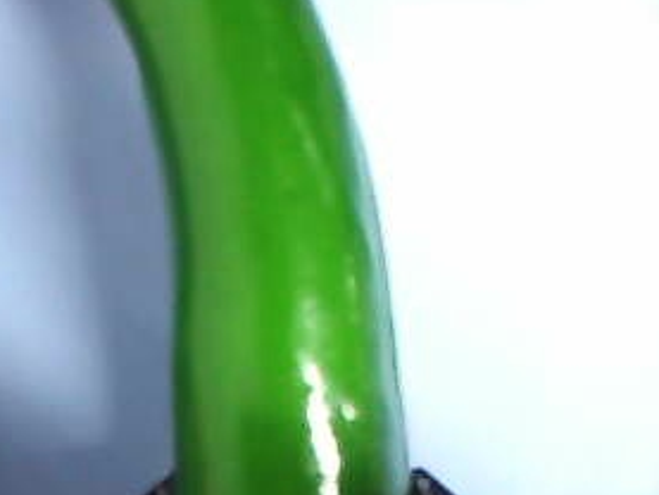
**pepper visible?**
yes

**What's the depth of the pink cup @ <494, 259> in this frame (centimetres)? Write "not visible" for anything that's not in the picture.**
not visible

